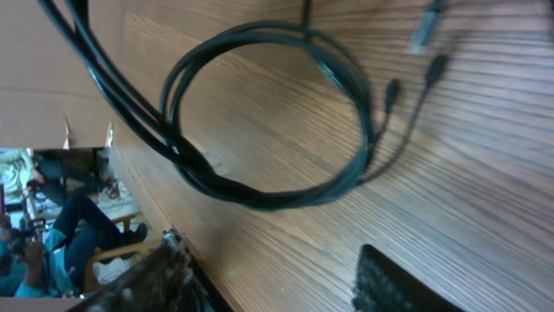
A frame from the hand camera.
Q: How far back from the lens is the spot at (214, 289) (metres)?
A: roughly 0.466 m
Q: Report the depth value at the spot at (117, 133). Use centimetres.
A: roughly 78.5 cm
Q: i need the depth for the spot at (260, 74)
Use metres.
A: roughly 0.374 m
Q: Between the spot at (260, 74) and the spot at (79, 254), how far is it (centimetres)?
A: roughly 184.1 cm
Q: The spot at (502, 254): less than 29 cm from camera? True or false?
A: true
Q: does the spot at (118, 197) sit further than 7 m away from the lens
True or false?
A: false
